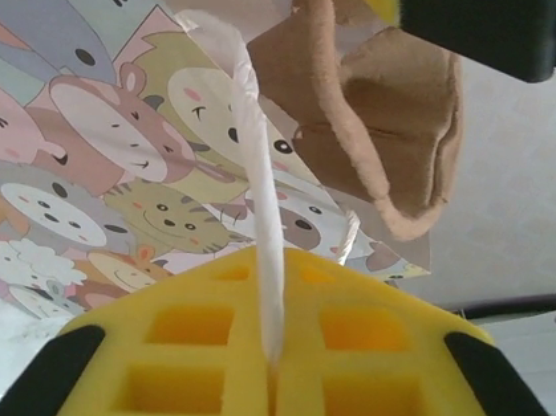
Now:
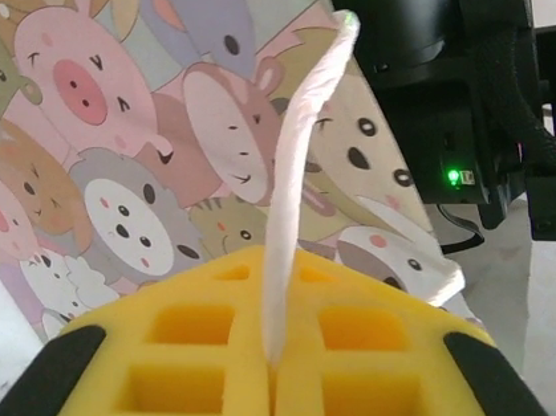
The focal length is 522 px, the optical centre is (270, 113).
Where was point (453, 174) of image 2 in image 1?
moved
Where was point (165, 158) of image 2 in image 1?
moved
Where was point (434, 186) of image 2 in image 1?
moved
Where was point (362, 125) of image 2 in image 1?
moved
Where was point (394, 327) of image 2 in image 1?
on the gripper
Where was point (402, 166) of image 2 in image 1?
moved
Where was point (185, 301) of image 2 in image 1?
on the gripper
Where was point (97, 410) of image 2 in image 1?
on the gripper
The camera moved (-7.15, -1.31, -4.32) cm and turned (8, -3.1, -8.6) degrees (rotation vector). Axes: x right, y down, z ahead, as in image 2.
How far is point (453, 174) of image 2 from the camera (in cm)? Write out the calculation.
Match in image 1: it moved, so can't triangulate
Depth ≈ 17.3 cm
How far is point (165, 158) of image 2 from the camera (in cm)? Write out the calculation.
Match in image 1: it moved, so can't triangulate
Depth ≈ 19.2 cm
